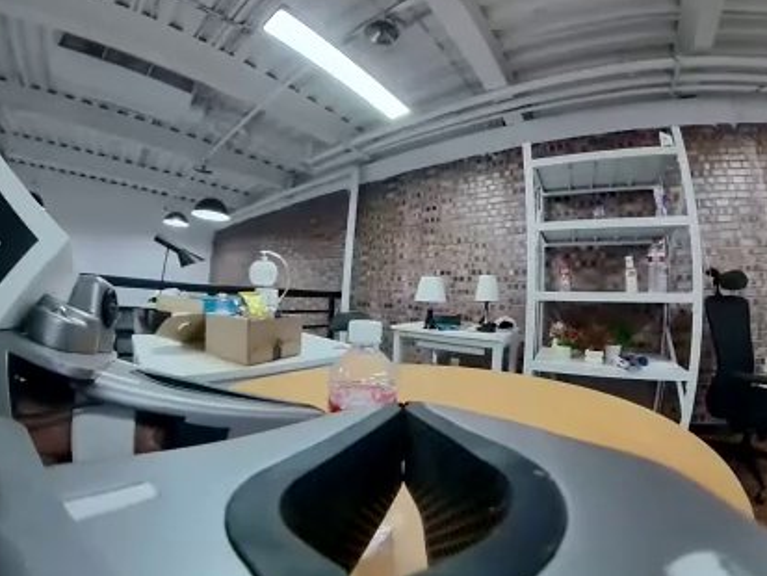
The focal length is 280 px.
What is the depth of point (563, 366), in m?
1.434
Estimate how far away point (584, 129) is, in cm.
200.3
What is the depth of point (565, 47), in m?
1.735
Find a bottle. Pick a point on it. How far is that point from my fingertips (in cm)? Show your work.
Where the fingertips would meet: pixel (382, 397), depth ≈ 10.7 cm
Bottle: pixel (364, 374), depth ≈ 21.8 cm
Forward = object depth - fingertip depth = 21.8 - 10.7 = 11.1 cm
Right of the fingertips ≈ -2.2 cm
Down from the fingertips ≈ 3.6 cm
Distance = √(forward² + right² + down²) = √(11.1² + (-2.2)² + 3.6²) = 11.9 cm
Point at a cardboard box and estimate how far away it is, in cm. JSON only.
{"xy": [244, 340], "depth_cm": 77.3}
